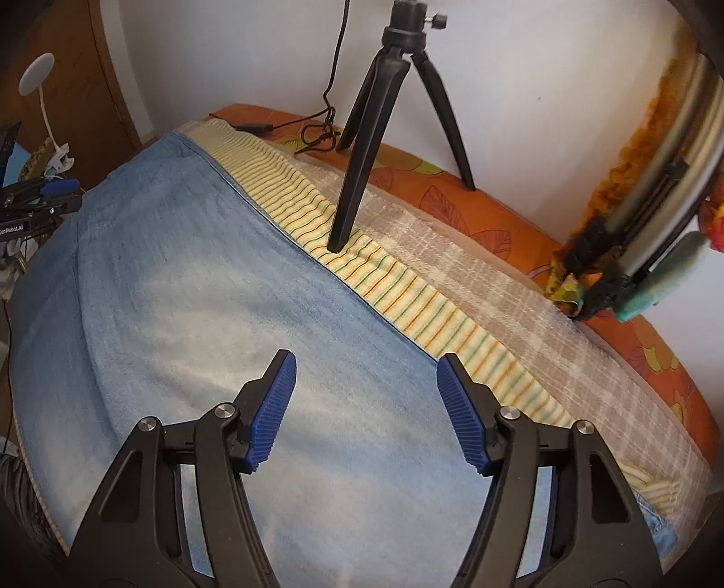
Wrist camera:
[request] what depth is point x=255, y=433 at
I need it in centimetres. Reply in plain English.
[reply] I'd estimate 6.8cm.
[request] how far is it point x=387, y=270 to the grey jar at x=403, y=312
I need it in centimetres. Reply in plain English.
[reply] I don't see the grey jar anywhere in the frame.
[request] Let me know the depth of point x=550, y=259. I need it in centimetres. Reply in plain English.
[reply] It's 22.5cm away.
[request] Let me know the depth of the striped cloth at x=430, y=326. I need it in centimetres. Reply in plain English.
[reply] It's 18.5cm away.
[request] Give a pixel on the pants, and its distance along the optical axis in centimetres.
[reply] x=180, y=272, 20.0cm
